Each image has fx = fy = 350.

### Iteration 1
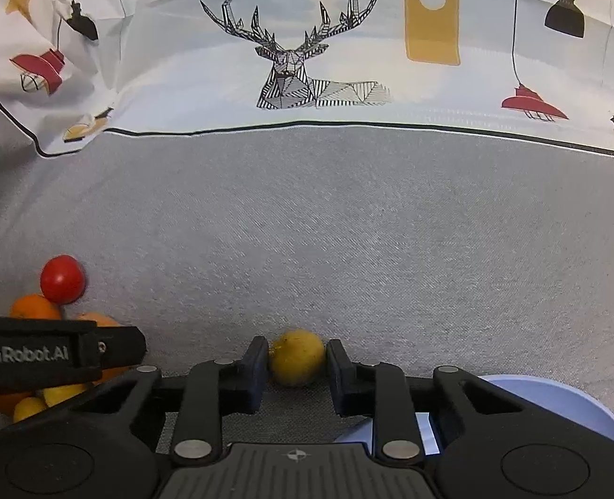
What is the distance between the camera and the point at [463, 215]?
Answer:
Approx. 21.8 centimeters.
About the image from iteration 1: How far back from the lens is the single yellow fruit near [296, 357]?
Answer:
Approx. 14.1 centimeters.
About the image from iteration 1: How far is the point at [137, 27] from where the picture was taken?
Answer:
Approx. 33.6 centimeters.

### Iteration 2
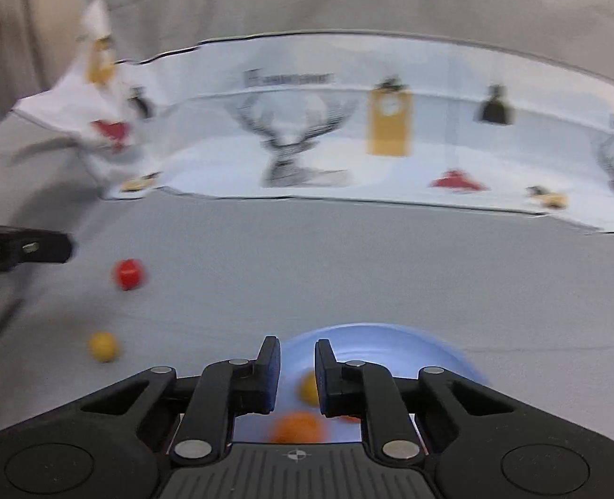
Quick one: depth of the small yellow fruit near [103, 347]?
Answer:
Approx. 26.9 centimeters.
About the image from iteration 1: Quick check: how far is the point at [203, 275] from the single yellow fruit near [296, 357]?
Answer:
Approx. 9.0 centimeters.
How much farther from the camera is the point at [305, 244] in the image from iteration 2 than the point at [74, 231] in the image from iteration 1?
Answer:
16.3 centimeters.
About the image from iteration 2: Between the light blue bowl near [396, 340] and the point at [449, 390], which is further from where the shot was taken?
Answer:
The light blue bowl near [396, 340].
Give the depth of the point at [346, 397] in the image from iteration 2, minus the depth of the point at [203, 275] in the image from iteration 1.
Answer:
-11.2 centimeters.
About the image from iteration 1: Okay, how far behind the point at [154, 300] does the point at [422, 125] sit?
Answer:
Approx. 8.2 centimeters.
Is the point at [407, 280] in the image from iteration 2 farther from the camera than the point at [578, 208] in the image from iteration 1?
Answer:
Yes.
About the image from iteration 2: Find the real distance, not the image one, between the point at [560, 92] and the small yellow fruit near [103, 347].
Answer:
Approx. 69.8 centimeters.
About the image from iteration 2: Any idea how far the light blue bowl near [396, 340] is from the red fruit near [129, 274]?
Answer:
Approx. 26.6 centimeters.
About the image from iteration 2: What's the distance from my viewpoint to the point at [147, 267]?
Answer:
Approx. 37.2 centimeters.
